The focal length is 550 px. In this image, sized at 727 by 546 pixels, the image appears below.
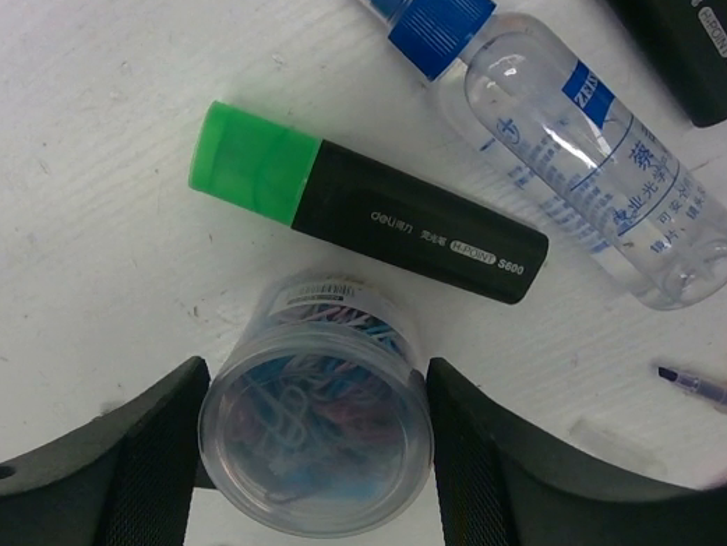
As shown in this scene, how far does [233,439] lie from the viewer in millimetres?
133

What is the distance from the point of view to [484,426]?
95 millimetres

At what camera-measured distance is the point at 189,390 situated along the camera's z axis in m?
0.12

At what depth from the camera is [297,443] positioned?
0.441ft

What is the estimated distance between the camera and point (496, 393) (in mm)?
188

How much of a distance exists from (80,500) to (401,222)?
10.7 cm

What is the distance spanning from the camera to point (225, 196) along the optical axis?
0.510ft

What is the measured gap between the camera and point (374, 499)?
13.5cm

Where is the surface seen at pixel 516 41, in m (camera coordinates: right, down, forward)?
(0.036, -0.054, 0.130)

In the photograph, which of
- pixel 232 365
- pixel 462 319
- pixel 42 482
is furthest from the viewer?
pixel 462 319

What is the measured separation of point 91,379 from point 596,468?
0.582ft

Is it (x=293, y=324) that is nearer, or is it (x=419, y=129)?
(x=293, y=324)

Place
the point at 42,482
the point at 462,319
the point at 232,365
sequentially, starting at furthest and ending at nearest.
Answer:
the point at 462,319
the point at 232,365
the point at 42,482

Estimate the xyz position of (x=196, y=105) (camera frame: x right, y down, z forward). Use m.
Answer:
(-0.049, -0.049, 0.161)

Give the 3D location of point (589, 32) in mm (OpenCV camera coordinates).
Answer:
(61, -64, 151)

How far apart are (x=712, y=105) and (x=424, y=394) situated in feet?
0.35

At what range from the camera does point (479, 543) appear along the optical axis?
9.2cm

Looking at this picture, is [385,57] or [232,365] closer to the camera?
[232,365]

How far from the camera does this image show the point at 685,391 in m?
0.18

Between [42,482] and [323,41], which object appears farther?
[323,41]

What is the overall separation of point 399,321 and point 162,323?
0.08 meters

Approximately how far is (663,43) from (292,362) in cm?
12.2
